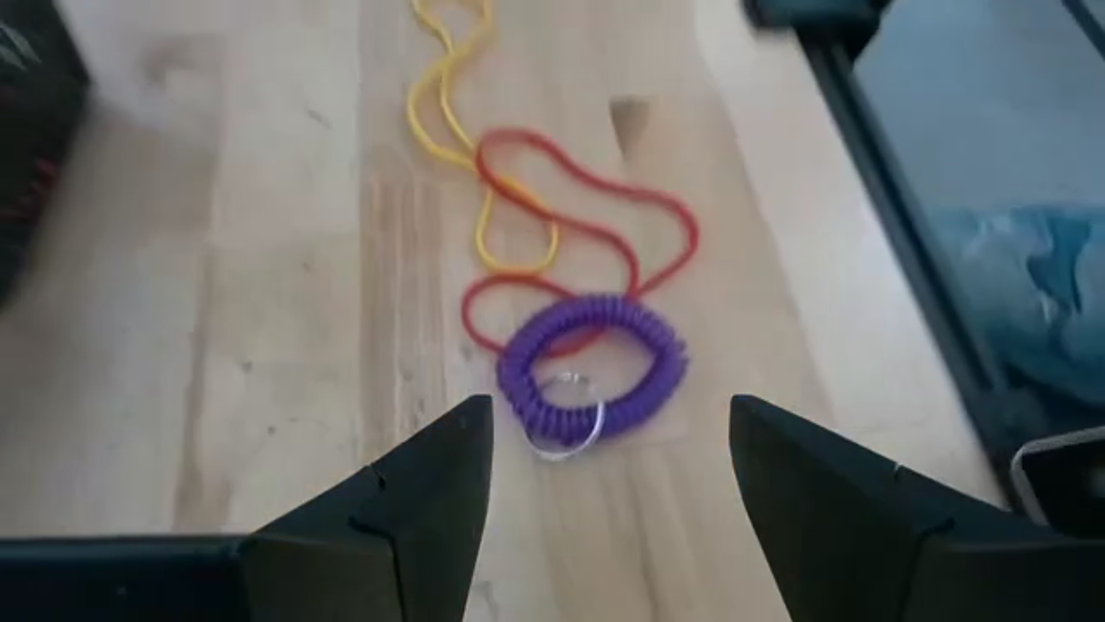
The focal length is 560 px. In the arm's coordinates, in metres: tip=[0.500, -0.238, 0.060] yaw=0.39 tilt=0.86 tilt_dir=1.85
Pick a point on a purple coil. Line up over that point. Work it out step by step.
Purple coil: at (555, 422)
Where the gripper would land: (569, 477)
Offset right in the picture ≈ -0.006 m
Offset up in the picture ≈ 0.012 m
Picture right, in the arm's axes = (cos(yaw), sin(yaw)) = (cos(0.39), sin(0.39)) = (0.925, 0.380)
Picture up, in the arm's axes = (-sin(yaw), cos(yaw)) = (-0.380, 0.925)
Move = offset right × picture right + offset up × picture up = -0.006 × (0.925, 0.380) + 0.012 × (-0.380, 0.925) = (-0.010, 0.009) m
Goal = tip + move = (0.500, -0.238) + (-0.010, 0.009) = (0.490, -0.229) m
Distance to move = √((-0.010)² + 0.009²) = 0.013 m
Lined up before moving (within 0.02 m)? 0.013 < 0.02, so yes
